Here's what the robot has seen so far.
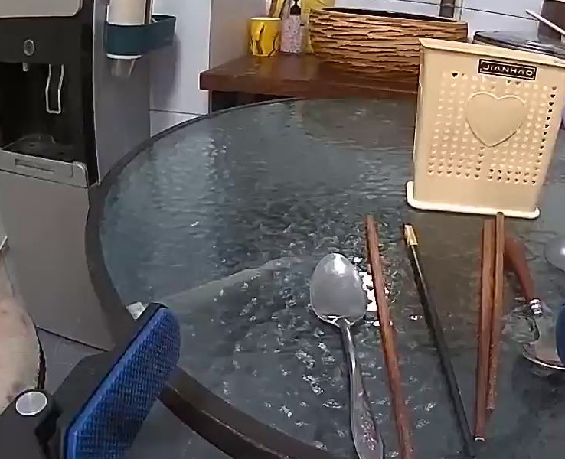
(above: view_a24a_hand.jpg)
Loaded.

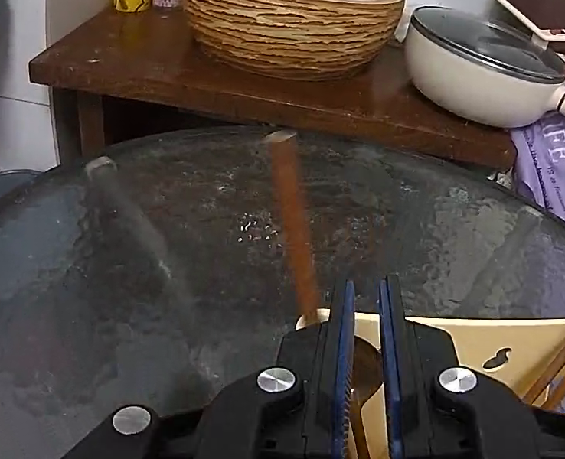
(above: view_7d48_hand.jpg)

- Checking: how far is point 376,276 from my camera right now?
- about 423 millimeters
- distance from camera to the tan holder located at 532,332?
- about 196 millimeters
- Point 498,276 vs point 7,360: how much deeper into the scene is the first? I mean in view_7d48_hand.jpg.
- about 140 millimeters
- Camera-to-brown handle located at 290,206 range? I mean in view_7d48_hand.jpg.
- about 152 millimeters
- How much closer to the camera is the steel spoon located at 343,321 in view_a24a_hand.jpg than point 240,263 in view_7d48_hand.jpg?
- 123 millimeters
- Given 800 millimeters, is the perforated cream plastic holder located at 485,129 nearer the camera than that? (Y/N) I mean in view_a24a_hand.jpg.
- Y
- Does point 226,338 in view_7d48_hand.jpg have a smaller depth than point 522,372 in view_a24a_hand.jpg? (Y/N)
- N
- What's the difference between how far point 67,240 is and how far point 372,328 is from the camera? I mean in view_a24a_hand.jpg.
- about 751 millimeters
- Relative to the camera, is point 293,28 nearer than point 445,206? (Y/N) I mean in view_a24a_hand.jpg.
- N
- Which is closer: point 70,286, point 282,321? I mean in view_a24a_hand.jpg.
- point 282,321
